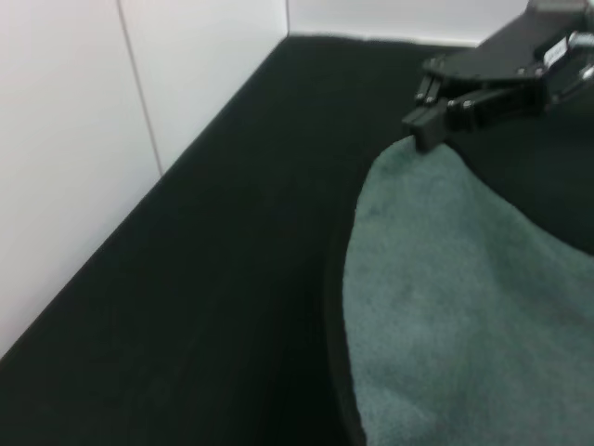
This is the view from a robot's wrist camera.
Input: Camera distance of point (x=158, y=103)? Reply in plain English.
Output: The camera is 0.544 metres from point (x=158, y=103).
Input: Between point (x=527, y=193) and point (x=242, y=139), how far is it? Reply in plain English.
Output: roughly 0.294 metres
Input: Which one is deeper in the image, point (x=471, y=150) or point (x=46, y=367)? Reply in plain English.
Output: Farther: point (x=471, y=150)
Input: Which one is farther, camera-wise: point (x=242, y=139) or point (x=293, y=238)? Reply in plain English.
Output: Probably point (x=242, y=139).
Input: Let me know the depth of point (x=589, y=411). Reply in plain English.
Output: The depth is 0.342 metres.
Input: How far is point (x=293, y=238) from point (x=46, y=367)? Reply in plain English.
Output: 0.212 metres or so.
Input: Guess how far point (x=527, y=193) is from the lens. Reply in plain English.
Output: Estimated at 0.509 metres.
